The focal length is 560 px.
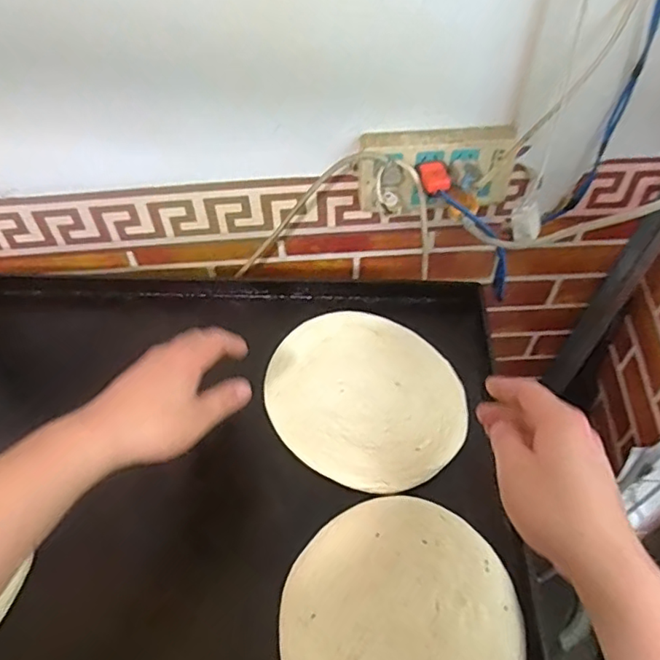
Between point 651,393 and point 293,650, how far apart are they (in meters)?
0.65

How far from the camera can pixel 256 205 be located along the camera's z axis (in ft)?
2.48

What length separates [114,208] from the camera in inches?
29.05

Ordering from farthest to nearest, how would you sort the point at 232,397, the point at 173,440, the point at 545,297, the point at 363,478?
1. the point at 545,297
2. the point at 363,478
3. the point at 232,397
4. the point at 173,440

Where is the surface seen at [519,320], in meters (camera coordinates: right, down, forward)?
(0.333, -0.017, 0.988)

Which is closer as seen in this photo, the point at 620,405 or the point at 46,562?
the point at 46,562

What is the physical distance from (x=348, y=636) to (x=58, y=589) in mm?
256

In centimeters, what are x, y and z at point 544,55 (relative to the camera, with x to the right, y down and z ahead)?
(23.0, -29.5, 60.5)

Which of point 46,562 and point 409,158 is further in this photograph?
point 409,158

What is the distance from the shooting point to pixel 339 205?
766 millimetres

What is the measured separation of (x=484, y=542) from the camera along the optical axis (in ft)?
1.59

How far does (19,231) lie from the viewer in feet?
2.48

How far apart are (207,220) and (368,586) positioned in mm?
511

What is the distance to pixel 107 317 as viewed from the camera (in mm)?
714

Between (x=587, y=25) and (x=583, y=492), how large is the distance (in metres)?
0.52

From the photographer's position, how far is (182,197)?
733mm

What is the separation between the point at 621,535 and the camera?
30.8cm

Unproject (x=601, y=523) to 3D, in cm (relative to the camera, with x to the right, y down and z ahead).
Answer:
(15.2, 10.8, 31.5)

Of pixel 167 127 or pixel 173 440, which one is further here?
pixel 167 127

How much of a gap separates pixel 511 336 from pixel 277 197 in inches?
20.39

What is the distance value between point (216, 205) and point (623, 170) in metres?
0.54

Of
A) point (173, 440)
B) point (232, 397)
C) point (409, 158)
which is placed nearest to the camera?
point (173, 440)

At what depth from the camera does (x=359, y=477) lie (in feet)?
1.76
